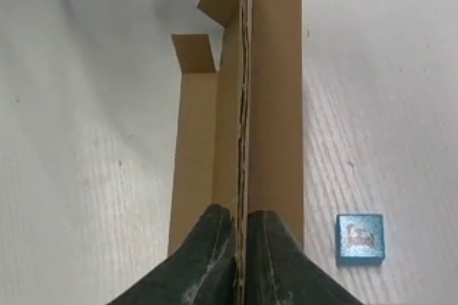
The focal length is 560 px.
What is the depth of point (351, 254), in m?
0.346
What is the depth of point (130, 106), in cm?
42.1
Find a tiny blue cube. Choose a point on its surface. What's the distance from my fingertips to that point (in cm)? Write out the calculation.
Where the fingertips would meet: pixel (241, 223), depth ≈ 14.9 cm
Tiny blue cube: pixel (358, 238), depth ≈ 34.8 cm
Forward = object depth - fingertip depth = 34.8 - 14.9 = 19.9 cm
Right of the fingertips ≈ 6.9 cm
Down from the fingertips ≈ 3.4 cm
Distance = √(forward² + right² + down²) = √(19.9² + 6.9² + 3.4²) = 21.3 cm
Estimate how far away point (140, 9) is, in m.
0.448
